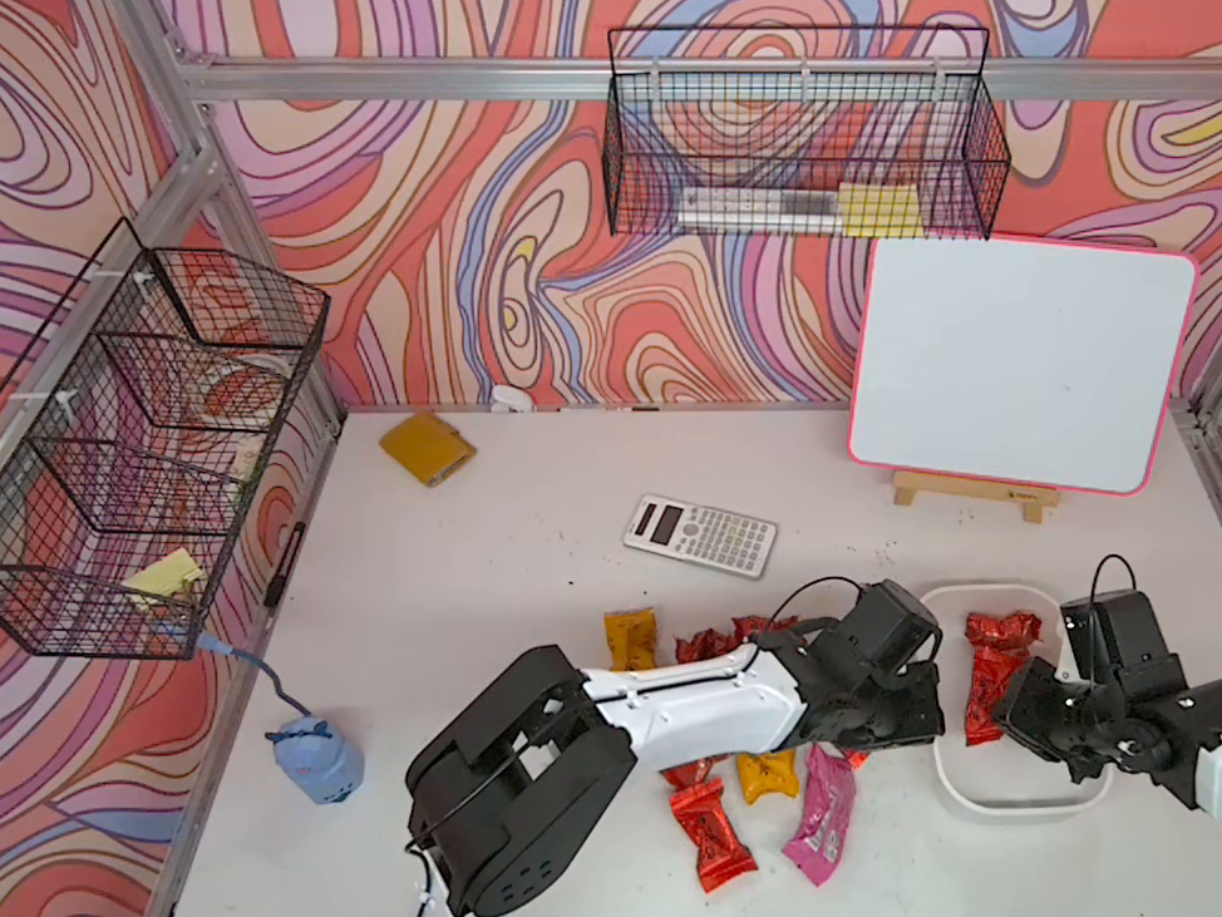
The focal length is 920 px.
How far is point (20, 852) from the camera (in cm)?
72.9
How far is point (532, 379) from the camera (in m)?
1.231
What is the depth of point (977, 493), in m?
1.073
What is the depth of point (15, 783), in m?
0.725
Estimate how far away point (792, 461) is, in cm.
115.7
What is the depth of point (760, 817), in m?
0.875
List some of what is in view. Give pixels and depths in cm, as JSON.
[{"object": "pink framed whiteboard", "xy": [1033, 361], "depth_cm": 104.2}, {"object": "blue cloth pouch", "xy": [323, 762], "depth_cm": 84.2}, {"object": "white calculator", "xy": [685, 533], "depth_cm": 108.2}, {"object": "wooden easel stand", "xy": [1036, 503], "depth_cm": 107.6}, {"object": "yellow sponge pad", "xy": [424, 444], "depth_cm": 118.1}, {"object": "yellow sticky note", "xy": [177, 571], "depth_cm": 72.7}]
